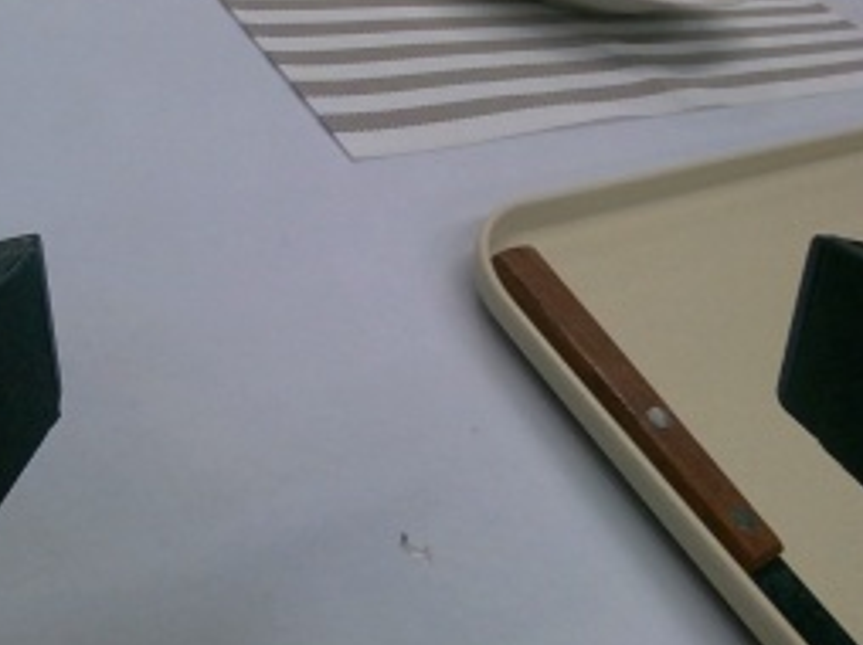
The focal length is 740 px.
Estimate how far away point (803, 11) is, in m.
0.511
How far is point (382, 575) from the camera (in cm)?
15.2
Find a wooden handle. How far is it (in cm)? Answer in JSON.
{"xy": [541, 293], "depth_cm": 20.2}
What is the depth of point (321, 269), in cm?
21.2
